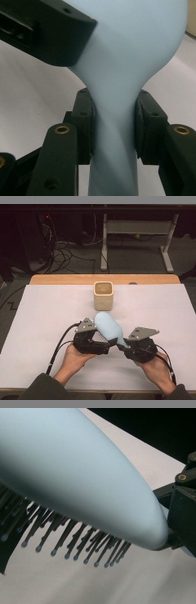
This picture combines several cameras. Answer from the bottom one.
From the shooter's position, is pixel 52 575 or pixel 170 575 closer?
pixel 52 575

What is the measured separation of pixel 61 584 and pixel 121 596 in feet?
0.199

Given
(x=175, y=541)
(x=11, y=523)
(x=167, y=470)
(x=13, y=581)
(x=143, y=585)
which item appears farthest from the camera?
(x=167, y=470)

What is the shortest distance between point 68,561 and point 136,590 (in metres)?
0.078

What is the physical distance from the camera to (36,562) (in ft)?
0.569

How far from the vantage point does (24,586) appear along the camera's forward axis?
0.510 feet

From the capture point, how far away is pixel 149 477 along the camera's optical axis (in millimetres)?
353

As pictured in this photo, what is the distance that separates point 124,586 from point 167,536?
103 mm

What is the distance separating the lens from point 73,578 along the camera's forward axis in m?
0.174

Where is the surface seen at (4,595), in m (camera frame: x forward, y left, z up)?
(0.146, 0.080, -0.077)

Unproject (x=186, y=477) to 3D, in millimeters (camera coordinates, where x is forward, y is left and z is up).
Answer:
(133, -65, 21)

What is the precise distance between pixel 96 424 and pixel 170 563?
0.367 metres

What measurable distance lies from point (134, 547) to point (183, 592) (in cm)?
7.0

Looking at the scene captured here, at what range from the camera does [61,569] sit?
17.7 centimetres

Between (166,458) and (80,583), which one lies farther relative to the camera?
(166,458)

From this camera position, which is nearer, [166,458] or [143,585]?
[143,585]

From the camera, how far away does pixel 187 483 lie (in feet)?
0.432

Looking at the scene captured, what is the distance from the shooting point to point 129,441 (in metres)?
0.436

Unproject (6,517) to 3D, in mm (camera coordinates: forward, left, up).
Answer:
(70, 38, -5)

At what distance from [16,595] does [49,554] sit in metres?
0.048

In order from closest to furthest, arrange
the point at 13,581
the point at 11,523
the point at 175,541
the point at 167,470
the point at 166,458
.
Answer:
the point at 11,523, the point at 175,541, the point at 13,581, the point at 167,470, the point at 166,458

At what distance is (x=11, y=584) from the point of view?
0.153 meters

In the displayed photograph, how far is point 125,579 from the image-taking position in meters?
0.191
